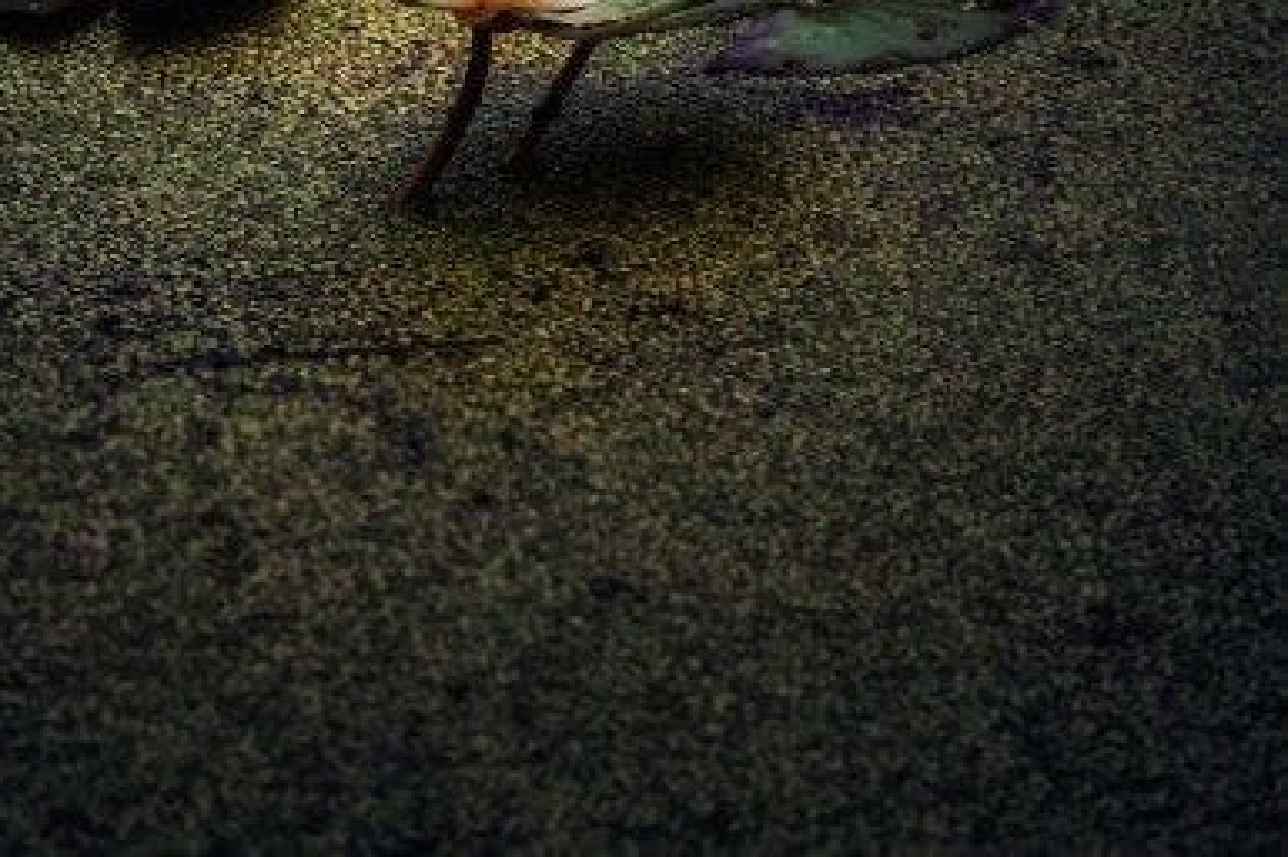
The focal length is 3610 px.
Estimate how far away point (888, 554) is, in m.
1.406
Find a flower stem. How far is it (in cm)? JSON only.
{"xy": [453, 122], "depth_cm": 153.4}
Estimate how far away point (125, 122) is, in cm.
161.1
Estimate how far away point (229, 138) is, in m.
1.600
